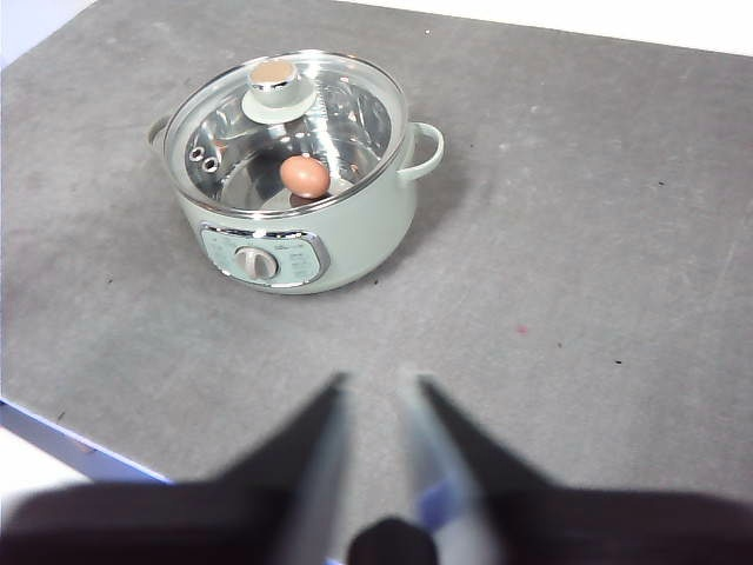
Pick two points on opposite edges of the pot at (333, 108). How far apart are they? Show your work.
Actual size: about 22.6 cm
Edges: (190, 225), (406, 117)
Size in pixels = sqrt((406 - 190)^2 + (225 - 117)^2) = 241 px
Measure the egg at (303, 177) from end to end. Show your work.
Actual size: about 4.8 cm
Edges: (280, 177), (328, 177)
Size in pixels = 328 - 280 = 48 px
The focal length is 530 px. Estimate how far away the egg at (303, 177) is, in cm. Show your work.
Depth = focal length * actual size / size in pixels = 530 * 4.8 / 48 = 53.0 cm
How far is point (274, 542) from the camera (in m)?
0.060
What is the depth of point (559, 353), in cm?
49.3
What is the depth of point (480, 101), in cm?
71.1
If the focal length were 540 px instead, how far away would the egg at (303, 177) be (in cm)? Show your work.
Depth = focal length * actual size / size in pixels = 540 * 4.8 / 48 = 54.0 cm
